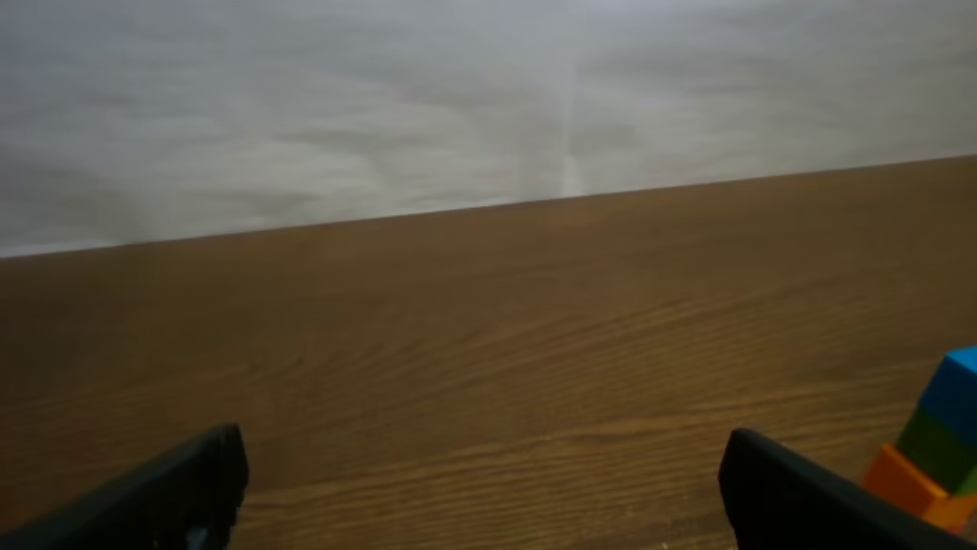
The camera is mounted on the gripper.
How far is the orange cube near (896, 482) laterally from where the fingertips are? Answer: Roughly 7.4 inches right for the orange cube near (896, 482).
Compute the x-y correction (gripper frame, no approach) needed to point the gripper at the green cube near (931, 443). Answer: The sideways and vertical offset from the gripper's axis to the green cube near (931, 443) is 7.5 inches right and 3.4 inches down.
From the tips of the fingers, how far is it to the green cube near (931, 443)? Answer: Distance is 9.1 inches.
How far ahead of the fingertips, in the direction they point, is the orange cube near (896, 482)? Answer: Looks like 4.1 inches.
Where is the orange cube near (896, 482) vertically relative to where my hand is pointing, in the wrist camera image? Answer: Target offset 4.4 inches down.
